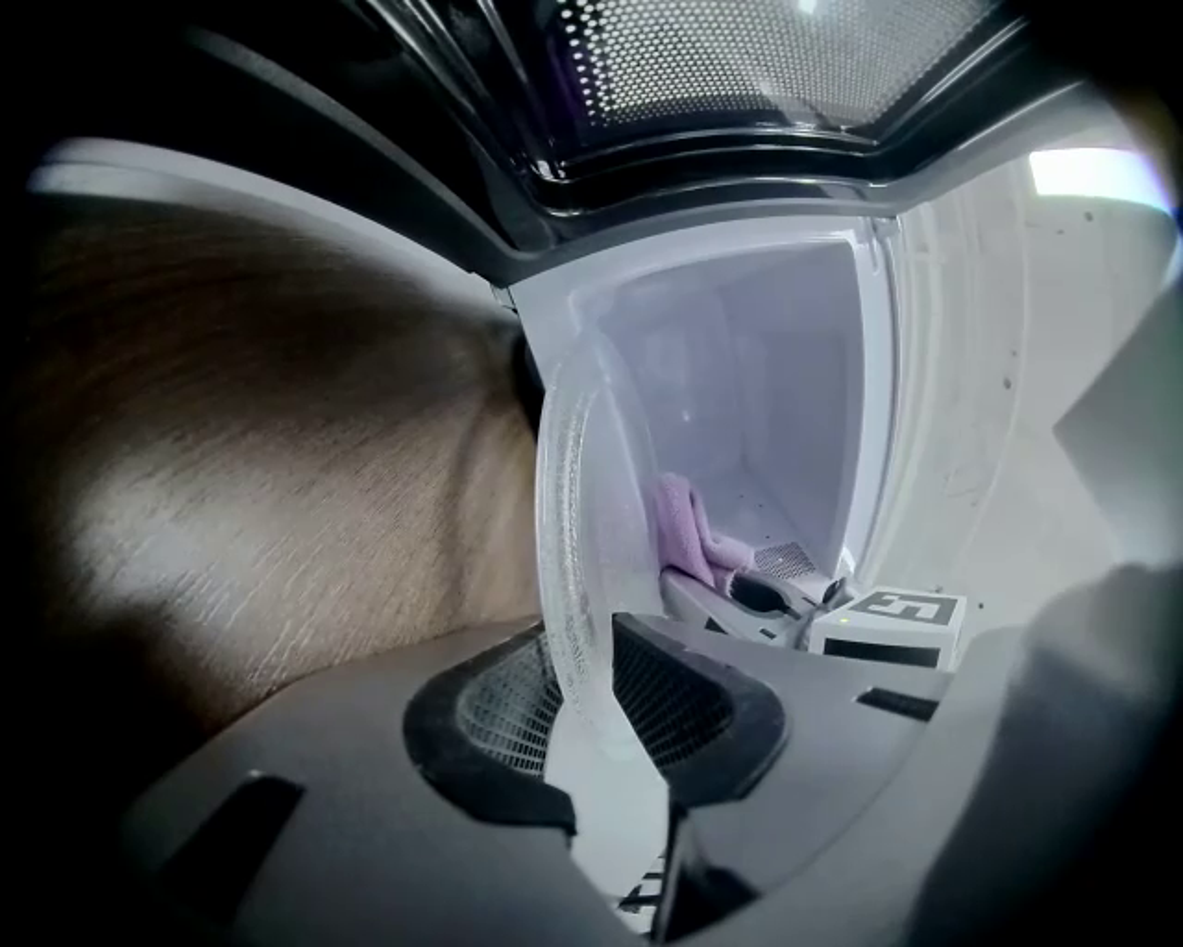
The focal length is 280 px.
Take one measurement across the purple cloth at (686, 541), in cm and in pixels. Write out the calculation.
Real size ≈ 4.8 cm
Endpoints: (662, 564), (707, 521)
Size in pixels = √((707 − 662)² + (564 − 521)²) = 62 px
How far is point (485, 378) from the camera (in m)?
0.140
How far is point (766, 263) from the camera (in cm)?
19.1
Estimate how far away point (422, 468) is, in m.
0.087
